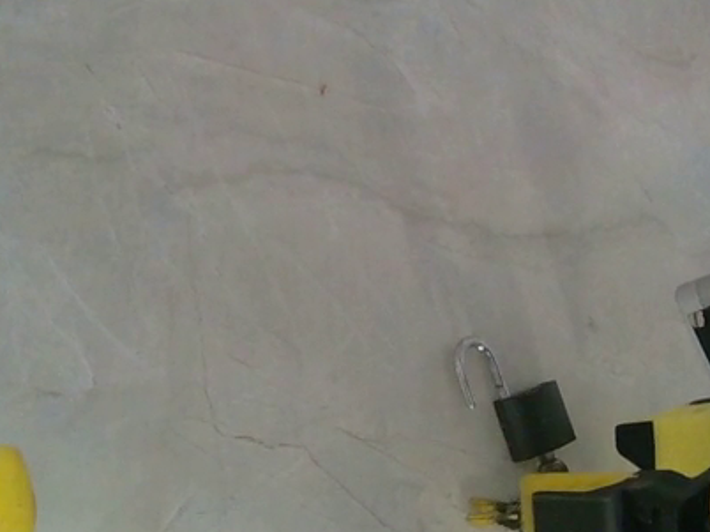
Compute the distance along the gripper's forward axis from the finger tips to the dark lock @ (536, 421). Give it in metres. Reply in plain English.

Along the tool axis, the dark lock @ (536, 421) sits beyond the tool tip by 0.17 m.

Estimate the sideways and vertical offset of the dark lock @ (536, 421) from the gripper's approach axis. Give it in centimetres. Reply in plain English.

The in-plane displacement from the gripper axis to the dark lock @ (536, 421) amounts to 7 cm to the right and 14 cm down.

